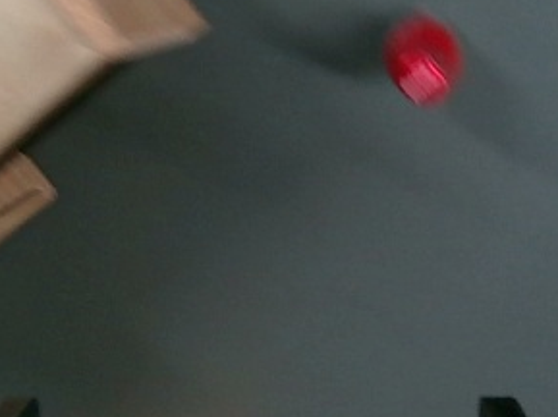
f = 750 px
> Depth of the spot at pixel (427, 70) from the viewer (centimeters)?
49.1 cm from the camera.
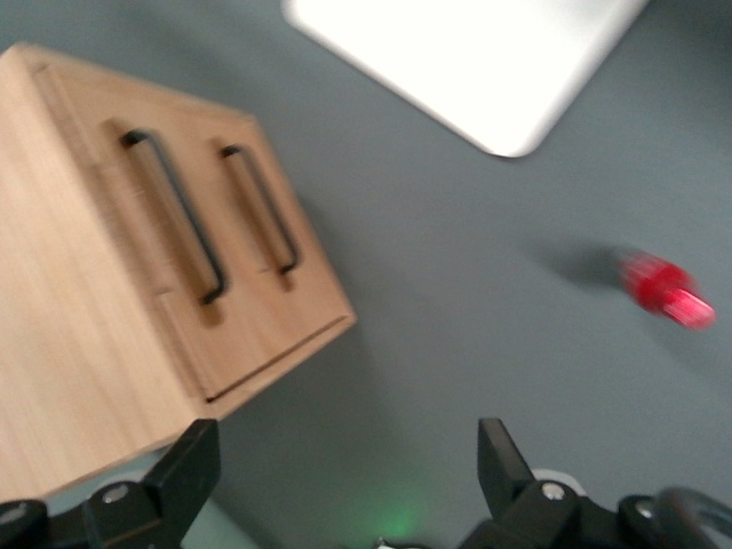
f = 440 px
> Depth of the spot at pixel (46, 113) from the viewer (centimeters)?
32.0 cm from the camera.
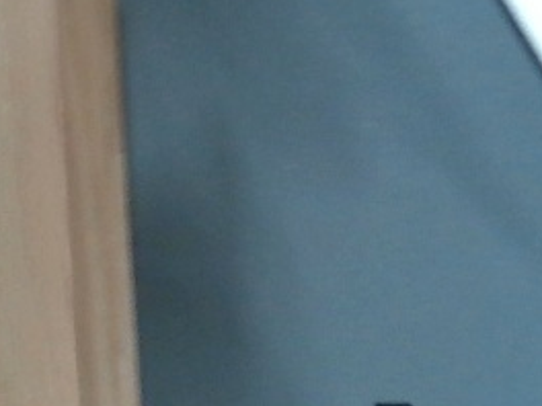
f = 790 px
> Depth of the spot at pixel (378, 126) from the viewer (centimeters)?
35.0 cm from the camera.
